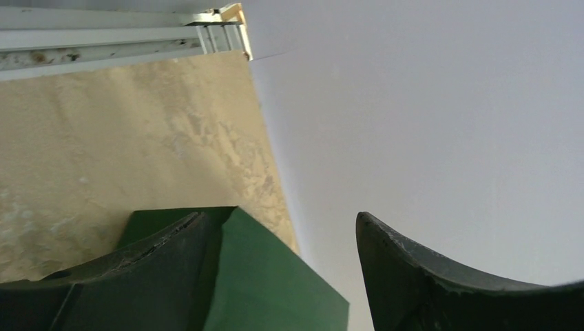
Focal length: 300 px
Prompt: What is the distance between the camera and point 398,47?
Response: 11.4 in

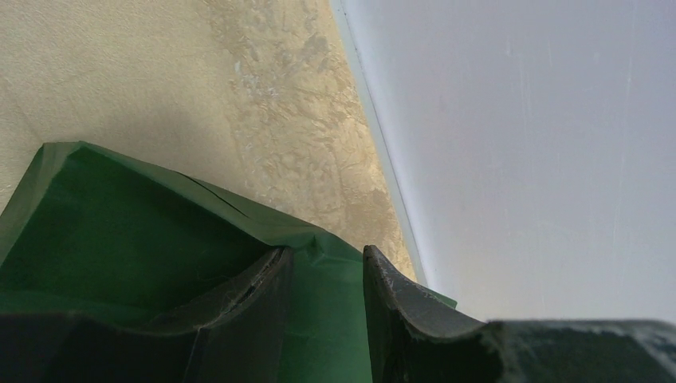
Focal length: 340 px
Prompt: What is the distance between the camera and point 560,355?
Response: 1.2 in

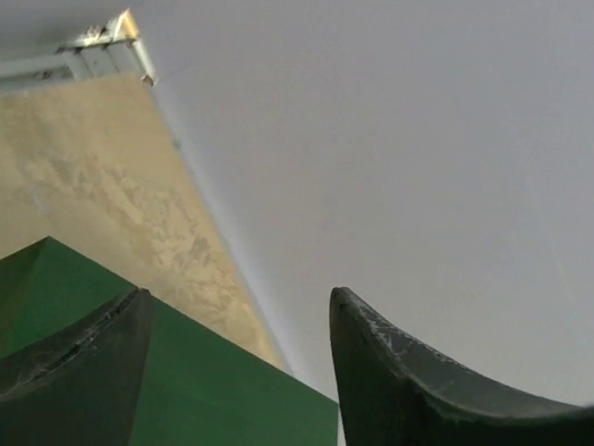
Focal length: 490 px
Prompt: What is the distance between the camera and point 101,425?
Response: 4.0 in

